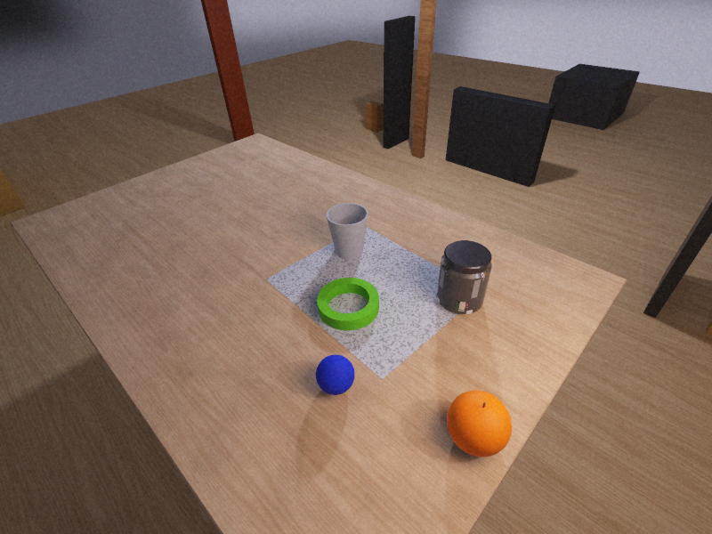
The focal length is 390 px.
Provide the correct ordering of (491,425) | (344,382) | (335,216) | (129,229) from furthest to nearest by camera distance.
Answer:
(129,229) > (335,216) > (344,382) > (491,425)

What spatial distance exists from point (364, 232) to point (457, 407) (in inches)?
16.01

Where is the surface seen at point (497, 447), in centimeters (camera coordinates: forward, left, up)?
(46.5, -16.8, -21.3)

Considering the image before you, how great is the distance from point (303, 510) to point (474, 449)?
8.42 inches

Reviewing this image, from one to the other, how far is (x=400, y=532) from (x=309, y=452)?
0.473ft

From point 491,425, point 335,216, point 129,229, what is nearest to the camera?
point 491,425

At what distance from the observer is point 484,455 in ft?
1.546

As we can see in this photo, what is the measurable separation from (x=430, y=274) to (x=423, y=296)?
6.6 cm

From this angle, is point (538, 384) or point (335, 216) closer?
point (538, 384)

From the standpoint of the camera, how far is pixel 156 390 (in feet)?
1.951

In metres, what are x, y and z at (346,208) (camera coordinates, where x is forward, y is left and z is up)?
(0.820, 0.020, 0.122)

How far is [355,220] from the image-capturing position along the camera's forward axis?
0.830 m

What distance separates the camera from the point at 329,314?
669 mm

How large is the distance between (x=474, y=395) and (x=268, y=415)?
28.5 centimetres

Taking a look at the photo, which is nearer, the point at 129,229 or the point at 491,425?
the point at 491,425

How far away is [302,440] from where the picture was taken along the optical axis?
526 millimetres

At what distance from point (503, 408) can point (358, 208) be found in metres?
0.476

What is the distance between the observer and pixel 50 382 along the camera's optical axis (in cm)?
138.1

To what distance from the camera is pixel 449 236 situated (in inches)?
34.35

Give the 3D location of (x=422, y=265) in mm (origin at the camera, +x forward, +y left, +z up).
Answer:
(797, -135, 3)

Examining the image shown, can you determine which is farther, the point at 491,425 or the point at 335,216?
the point at 335,216

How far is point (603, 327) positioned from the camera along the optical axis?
147.9 centimetres

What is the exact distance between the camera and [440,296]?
2.280ft
